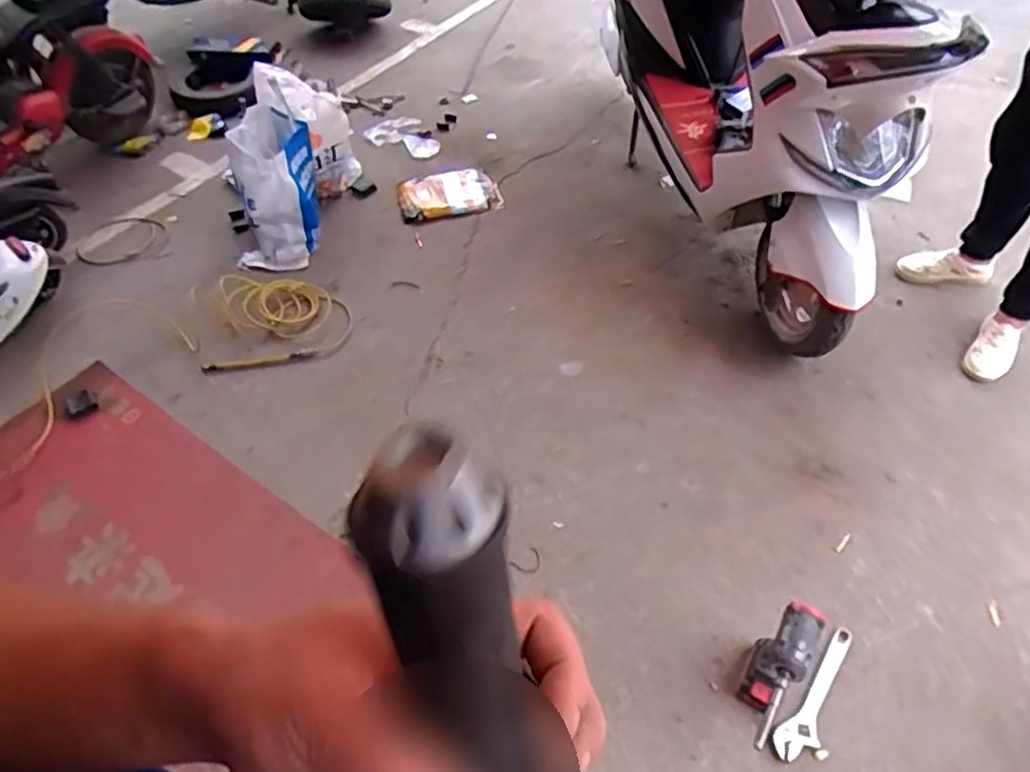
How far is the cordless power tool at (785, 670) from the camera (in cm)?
116.7
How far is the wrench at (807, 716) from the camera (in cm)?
125.7
